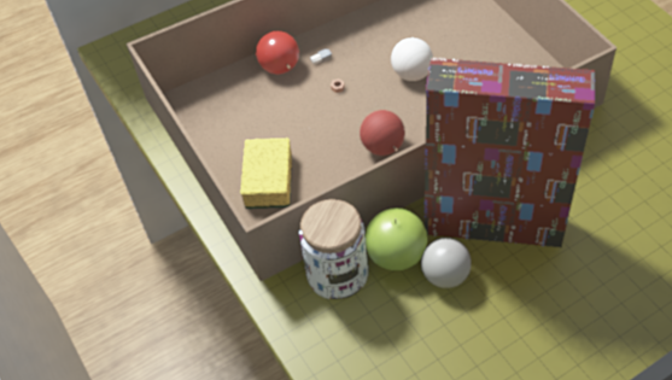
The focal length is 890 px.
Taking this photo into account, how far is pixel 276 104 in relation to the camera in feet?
4.633

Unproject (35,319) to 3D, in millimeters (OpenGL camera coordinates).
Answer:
(-446, -192, -1369)

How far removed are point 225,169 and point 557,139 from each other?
52.2cm

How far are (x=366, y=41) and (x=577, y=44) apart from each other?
0.348 m

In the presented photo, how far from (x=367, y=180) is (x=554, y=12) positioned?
0.441 metres

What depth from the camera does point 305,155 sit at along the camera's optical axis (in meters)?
1.345

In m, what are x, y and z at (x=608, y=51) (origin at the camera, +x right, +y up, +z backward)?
(0.395, 0.202, -1.270)

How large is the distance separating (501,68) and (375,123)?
298 millimetres

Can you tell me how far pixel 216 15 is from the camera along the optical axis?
138.7 cm

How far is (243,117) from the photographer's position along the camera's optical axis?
55.12 inches

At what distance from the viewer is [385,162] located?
117.6 cm

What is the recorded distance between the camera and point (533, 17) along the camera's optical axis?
4.696 feet

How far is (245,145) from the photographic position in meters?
1.316

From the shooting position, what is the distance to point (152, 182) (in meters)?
1.918

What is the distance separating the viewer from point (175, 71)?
1425mm

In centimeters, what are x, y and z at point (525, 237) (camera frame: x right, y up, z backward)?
(25.9, -6.4, -120.9)
